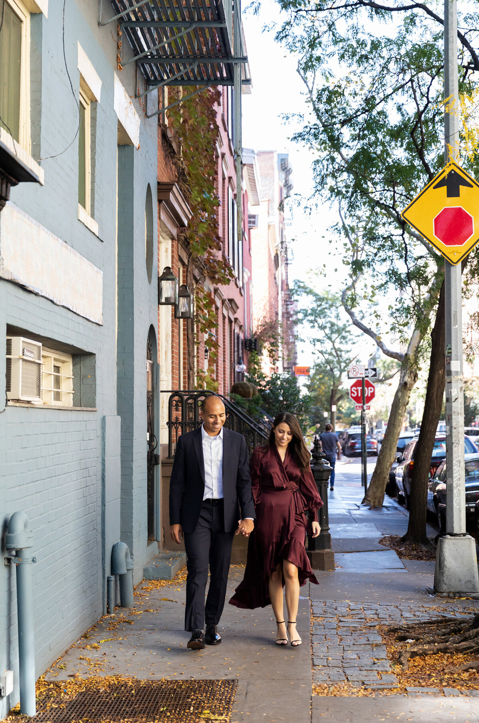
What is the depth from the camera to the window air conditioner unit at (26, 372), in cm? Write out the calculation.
Edges: (24, 337), (23, 400)
Physical span parallel to the image plane: about 38.1 cm
Span in pixels = sqrt((24 - 23)^2 + (400 - 337)^2) = 63 px
Focal length: about 800 px
Depth = focal length * physical span / span in pixels = 800 * 38.1 / 63 = 483.8 cm
